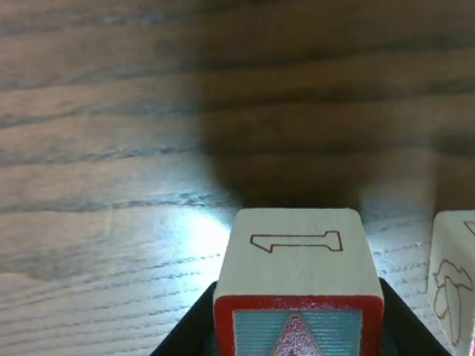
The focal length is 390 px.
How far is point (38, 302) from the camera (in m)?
0.122
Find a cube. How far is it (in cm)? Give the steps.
Pixel: (297, 297)
Opposite edges: (214, 297), (382, 297)
Span in pixels = 382 - 214 = 168 px
Real span ~ 2.9 cm
Distance from the camera = focal length * real span / span in pixels = 390 * 2.9 / 168 = 6.7 cm
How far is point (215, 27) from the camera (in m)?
0.096
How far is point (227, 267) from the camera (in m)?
0.075
